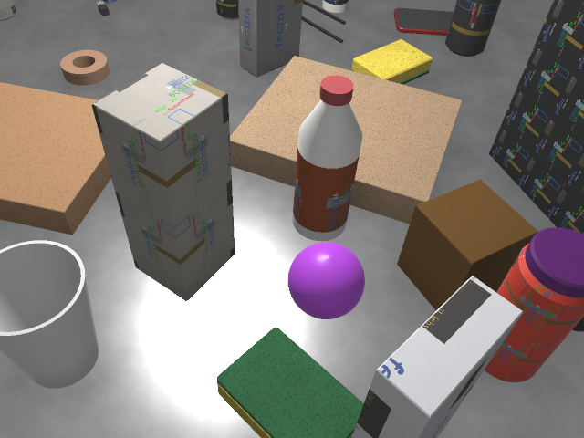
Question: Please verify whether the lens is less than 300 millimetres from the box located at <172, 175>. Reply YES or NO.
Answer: NO.

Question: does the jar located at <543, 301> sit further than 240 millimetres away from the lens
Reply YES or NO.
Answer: YES.

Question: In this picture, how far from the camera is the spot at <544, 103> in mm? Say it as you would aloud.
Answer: Six hundred seven millimetres.

